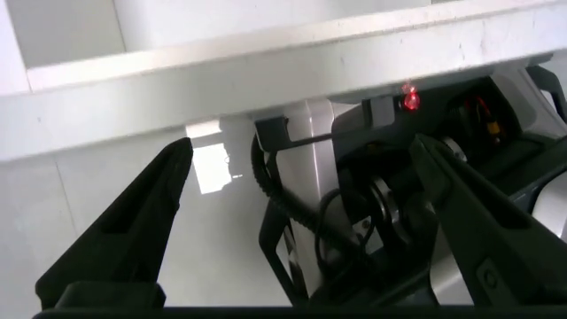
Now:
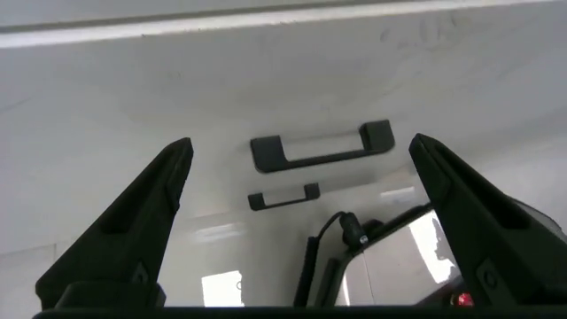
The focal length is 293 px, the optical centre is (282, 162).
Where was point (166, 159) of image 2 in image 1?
on the gripper
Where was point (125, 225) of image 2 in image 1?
on the gripper
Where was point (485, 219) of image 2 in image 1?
on the gripper
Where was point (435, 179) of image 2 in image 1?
on the gripper
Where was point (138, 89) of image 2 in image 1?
out of view
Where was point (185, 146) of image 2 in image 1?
on the gripper
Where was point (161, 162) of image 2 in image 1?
on the gripper
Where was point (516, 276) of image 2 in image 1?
on the gripper
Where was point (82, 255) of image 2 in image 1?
on the gripper
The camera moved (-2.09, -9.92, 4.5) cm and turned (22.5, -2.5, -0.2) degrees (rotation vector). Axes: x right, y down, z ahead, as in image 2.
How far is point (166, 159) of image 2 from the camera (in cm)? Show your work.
In image 1: it moves with the camera, so can't triangulate
Estimated depth ≈ 11.3 cm
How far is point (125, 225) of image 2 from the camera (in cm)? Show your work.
In image 1: it moves with the camera, so can't triangulate
Estimated depth ≈ 8.5 cm
